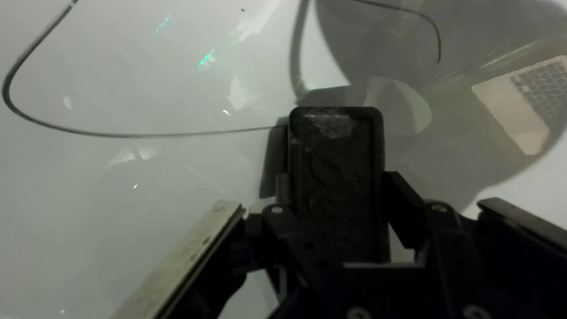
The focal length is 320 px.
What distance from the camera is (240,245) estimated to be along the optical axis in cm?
11.3

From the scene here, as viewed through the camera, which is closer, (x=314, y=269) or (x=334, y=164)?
(x=314, y=269)

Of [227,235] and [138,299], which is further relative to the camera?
[227,235]

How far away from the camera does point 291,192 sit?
0.474ft

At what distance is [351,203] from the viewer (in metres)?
0.15

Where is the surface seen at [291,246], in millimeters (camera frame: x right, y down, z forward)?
(2, 25, 94)

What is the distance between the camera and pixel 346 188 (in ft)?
0.51

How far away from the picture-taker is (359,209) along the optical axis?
6.02 inches

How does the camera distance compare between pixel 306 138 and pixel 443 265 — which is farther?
pixel 306 138

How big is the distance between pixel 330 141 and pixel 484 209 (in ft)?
0.23

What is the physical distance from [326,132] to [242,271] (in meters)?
0.08

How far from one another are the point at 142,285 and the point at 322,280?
47 mm

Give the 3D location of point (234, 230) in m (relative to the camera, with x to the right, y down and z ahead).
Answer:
(-0.016, 0.024, 0.111)

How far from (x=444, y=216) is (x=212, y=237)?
8.4 cm

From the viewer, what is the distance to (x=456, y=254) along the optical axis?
3.63 inches

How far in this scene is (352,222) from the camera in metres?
0.15

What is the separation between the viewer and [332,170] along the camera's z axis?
0.16 m

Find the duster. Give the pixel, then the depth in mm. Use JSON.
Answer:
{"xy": [336, 168], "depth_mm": 158}
